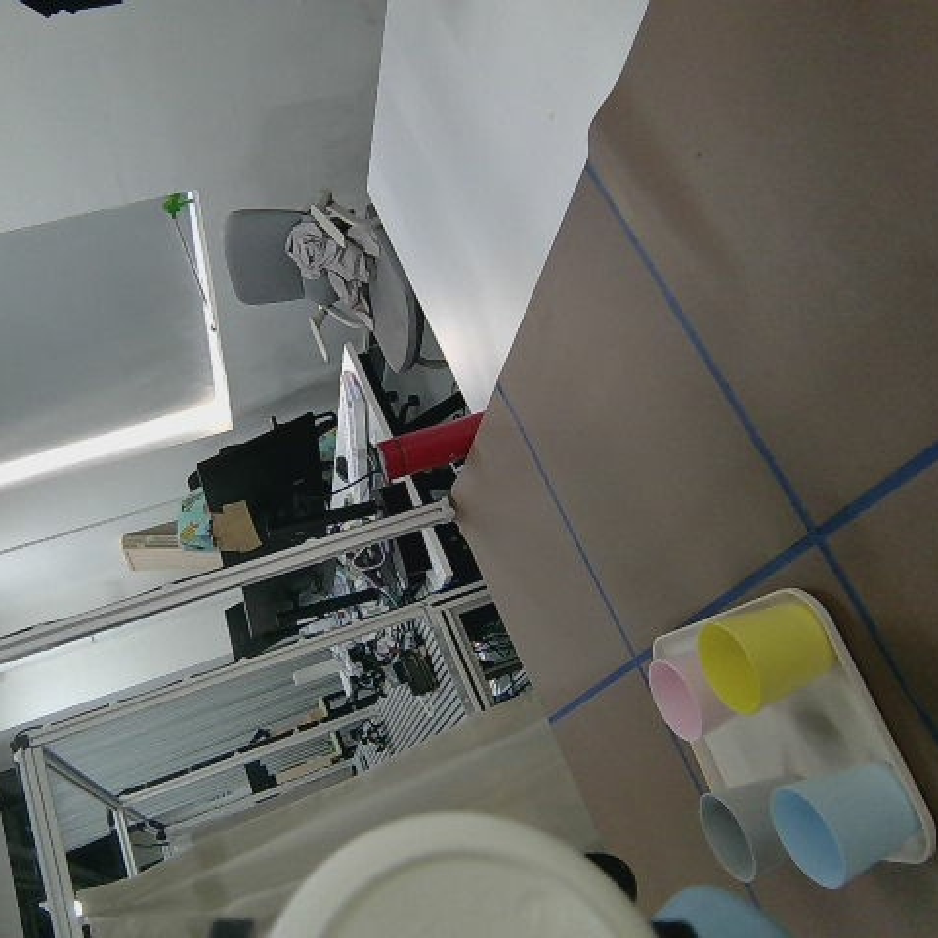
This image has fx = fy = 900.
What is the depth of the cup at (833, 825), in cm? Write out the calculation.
Real size: about 9.8 cm
Opposite edges: (785, 849), (903, 791)
Apparent size = sqrt((903 - 785)^2 + (849 - 791)^2) = 131 px
Depth = focal length * real size / apparent size = 900 * 9.8 / 131 = 67.3 cm
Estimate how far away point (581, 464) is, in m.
1.047
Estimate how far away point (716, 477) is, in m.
0.802
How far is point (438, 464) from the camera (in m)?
1.438
